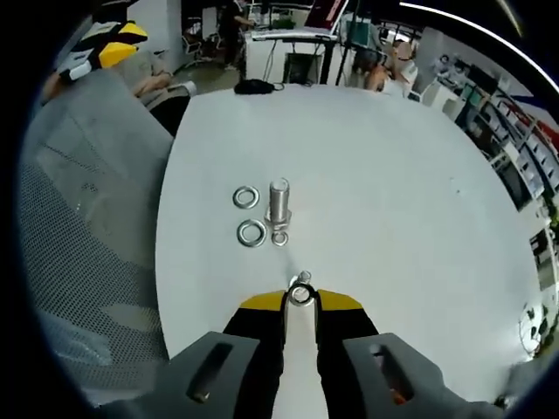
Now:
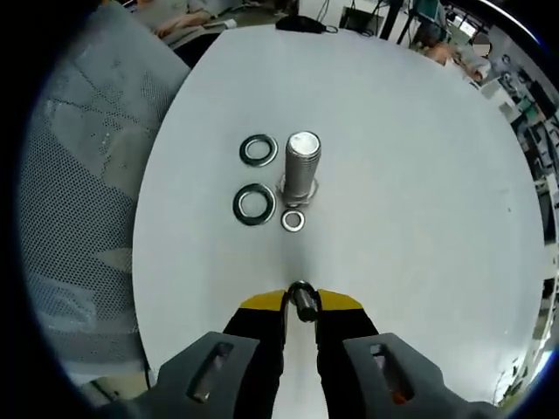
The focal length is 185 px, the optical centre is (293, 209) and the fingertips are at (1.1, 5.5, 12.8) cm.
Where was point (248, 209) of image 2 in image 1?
[248, 236]
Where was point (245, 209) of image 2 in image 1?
[246, 236]
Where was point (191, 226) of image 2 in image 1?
[207, 256]
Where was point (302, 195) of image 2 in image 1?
[283, 219]
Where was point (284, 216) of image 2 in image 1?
[273, 236]
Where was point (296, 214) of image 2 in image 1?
[281, 233]
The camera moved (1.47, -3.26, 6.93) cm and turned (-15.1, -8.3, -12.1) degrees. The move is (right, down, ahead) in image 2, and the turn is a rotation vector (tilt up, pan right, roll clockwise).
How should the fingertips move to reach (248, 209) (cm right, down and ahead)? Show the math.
In image 1: (248, 236)
Lens distortion: too large to triangulate
Estimated depth: about 15.1 cm
Right of the camera: about -3.8 cm
Down from the camera: about 0.1 cm
From the fingertips = (right, down, depth) - fingertips = (-3.8, 0.1, 15.1) - (1.1, 5.5, 12.8) = (-4.9, -5.4, 2.3) cm
Would the fingertips close on that exact spot? no
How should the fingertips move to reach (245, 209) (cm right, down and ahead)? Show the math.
In image 1: (246, 236)
Lens distortion: too large to triangulate
Estimated depth: about 15.2 cm
Right of the camera = (x - centre x) * depth / focal length = (245 - 293) * 15.2 / 185 = -3.9 cm
Down from the camera = (y - centre y) * depth / focal length = (209 - 209) * 15.2 / 185 = 0.0 cm
From the fingertips = (right, down, depth) - fingertips = (-3.9, 0.0, 15.2) - (1.1, 5.5, 12.8) = (-5.0, -5.5, 2.4) cm
Would the fingertips close on that exact spot? no
